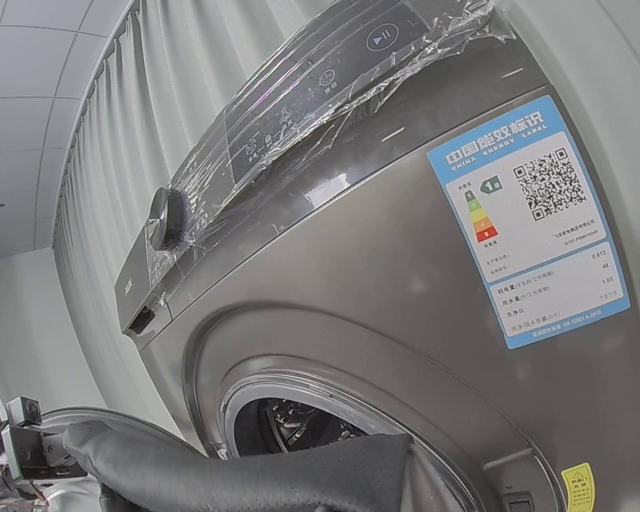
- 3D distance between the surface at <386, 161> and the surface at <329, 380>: 16 centimeters
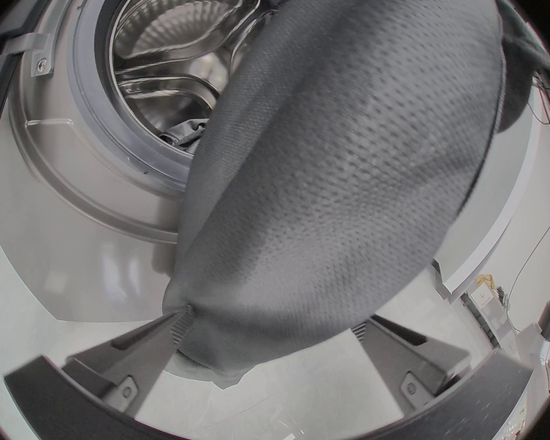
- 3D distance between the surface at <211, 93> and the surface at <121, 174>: 32 centimeters
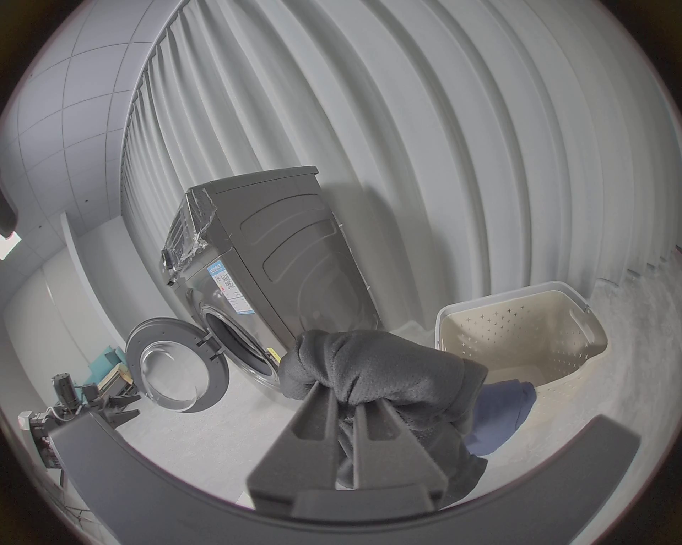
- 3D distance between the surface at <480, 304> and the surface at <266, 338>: 52 centimeters
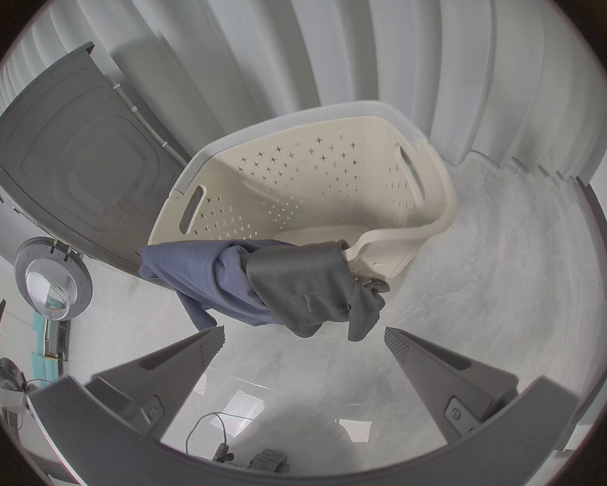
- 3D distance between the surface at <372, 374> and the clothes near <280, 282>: 36 centimeters
